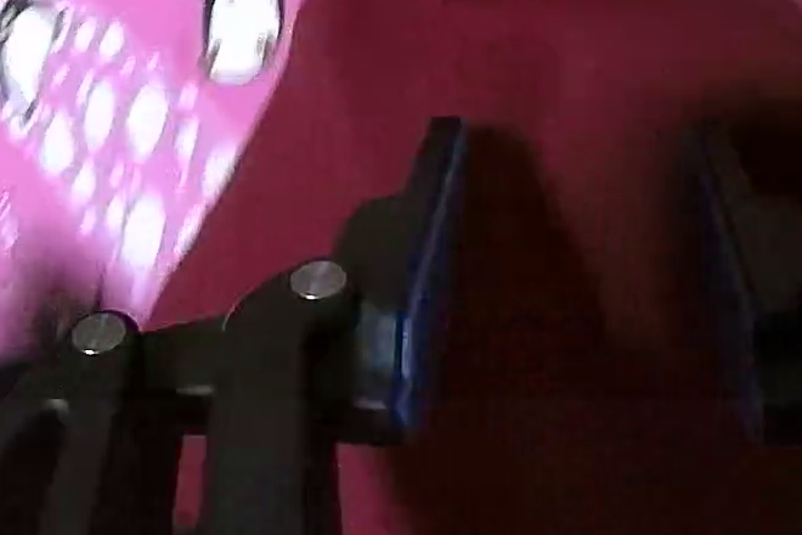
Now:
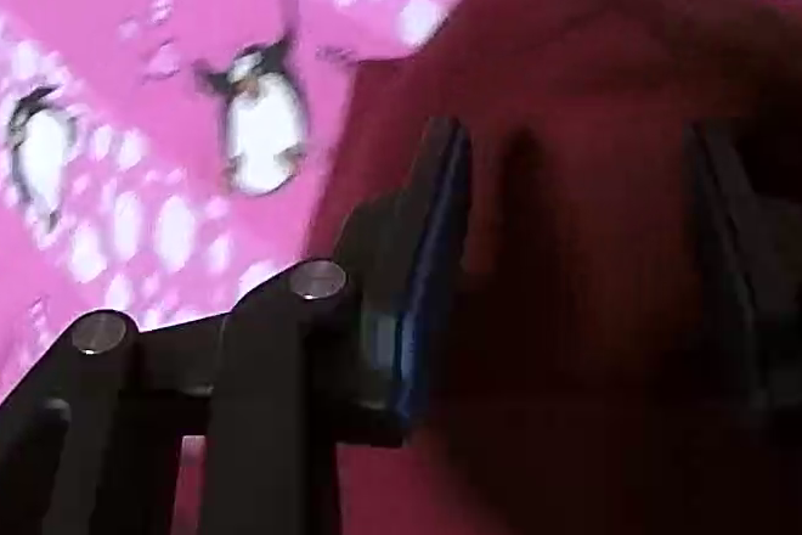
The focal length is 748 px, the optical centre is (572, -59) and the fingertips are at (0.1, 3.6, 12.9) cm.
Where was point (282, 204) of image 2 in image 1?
[254, 90]
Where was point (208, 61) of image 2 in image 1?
out of view
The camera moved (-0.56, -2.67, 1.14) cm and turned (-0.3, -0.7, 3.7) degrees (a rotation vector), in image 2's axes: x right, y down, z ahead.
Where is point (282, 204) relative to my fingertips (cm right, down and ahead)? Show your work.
Match in image 1: (254, 90)
Lens distortion: too large to triangulate
Depth ≈ 19.5 cm
Right of the camera ≈ -8.4 cm
Down from the camera ≈ 7.6 cm
From the fingertips = (right, down, depth) - fingertips = (-8.4, 7.6, 19.5) - (0.1, 3.6, 12.9) = (-8.5, 4.0, 6.6) cm
If I closed now, would that point be between the fingertips? no
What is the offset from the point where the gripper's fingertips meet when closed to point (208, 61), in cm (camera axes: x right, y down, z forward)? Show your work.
Match in image 1: out of view, so can't triangulate
Depth ≈ 22.2 cm
Right of the camera ≈ -11.9 cm
Down from the camera ≈ 3.9 cm
From the fingertips = (right, down, depth) - fingertips = (-11.9, 3.9, 22.2) - (0.1, 3.6, 12.9) = (-12.0, 0.3, 9.3) cm
If I closed now, would that point be between the fingertips? no
